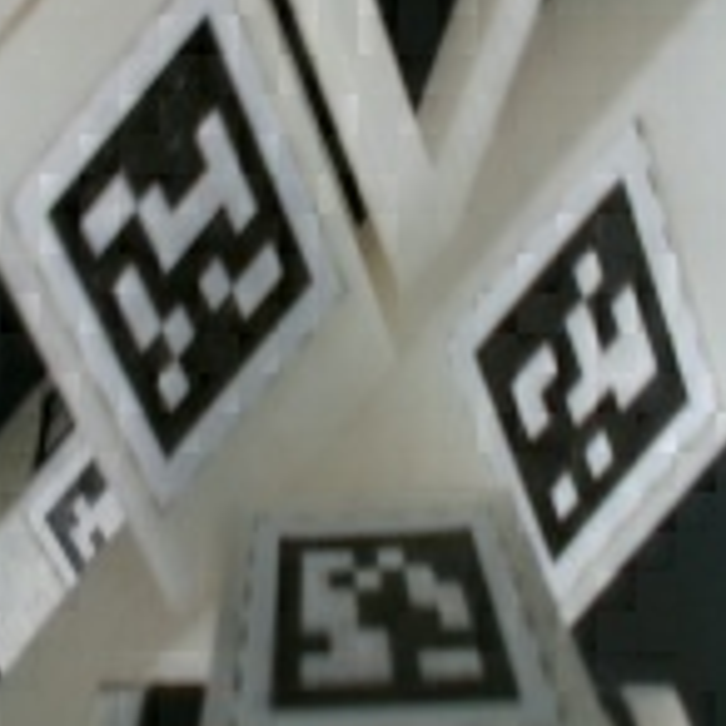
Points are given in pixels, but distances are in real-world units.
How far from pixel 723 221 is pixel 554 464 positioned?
25 millimetres

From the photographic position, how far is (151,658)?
91 mm

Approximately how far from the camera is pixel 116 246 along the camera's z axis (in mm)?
80

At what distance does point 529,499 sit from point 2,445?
129mm

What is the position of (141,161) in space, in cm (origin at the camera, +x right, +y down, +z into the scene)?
(-2.3, -1.2, 7.9)

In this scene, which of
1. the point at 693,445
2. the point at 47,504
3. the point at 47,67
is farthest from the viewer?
the point at 47,504

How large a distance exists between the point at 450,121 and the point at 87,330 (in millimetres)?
43

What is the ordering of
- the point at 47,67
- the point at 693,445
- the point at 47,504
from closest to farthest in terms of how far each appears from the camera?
the point at 47,67 → the point at 693,445 → the point at 47,504

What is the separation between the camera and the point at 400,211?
3.68 inches

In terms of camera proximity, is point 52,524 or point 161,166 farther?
point 52,524

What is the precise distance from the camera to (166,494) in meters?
0.087

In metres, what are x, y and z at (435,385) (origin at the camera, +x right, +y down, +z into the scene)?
(0.008, 0.001, 0.091)

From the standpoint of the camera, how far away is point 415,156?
0.092 metres

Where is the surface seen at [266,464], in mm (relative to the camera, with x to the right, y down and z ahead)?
(-11, 7, 89)

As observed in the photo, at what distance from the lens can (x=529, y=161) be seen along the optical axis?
3.62 inches

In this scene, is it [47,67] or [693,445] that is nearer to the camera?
[47,67]

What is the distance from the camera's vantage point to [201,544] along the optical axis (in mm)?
89

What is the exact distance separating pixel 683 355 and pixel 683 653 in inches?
5.85

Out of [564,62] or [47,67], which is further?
[564,62]

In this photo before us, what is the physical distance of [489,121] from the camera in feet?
0.307

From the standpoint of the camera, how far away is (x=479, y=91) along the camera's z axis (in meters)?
0.092

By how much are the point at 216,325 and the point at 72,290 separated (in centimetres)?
1.5

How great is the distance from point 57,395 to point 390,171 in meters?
0.107
